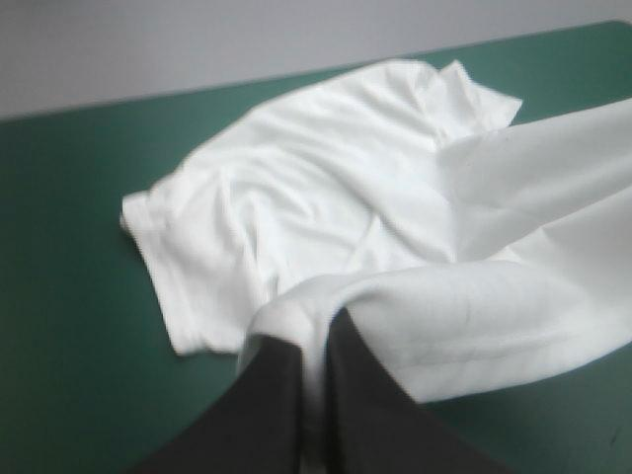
1. From where this photo was taken, how far away is the point at x=512, y=82 (centimeters)? A rough figure will do. Say it as you would aloud.
sixty-four centimetres
2. what depth is the T-shirt at x=326, y=197 at
(in centimeters) A rough figure will do. Say it as you would aloud.
fifty-one centimetres
3. how far is it the T-shirt at x=326, y=197 to the point at x=356, y=244
(in centimeters) A rough figure will do. Say it as you would aloud.
six centimetres
4. Of the point at x=469, y=457 and the point at x=356, y=244, which has the smaller depth?
the point at x=469, y=457
5. How far does the camera sit from the point at x=584, y=451 (centimeters)? A rough figure will do. Say it as you would aloud.
forty centimetres
6. Please report the distance between the lens and the point at x=81, y=205. (in centimeters) A rough figure will do. Say it as you would aloud.
fifty centimetres
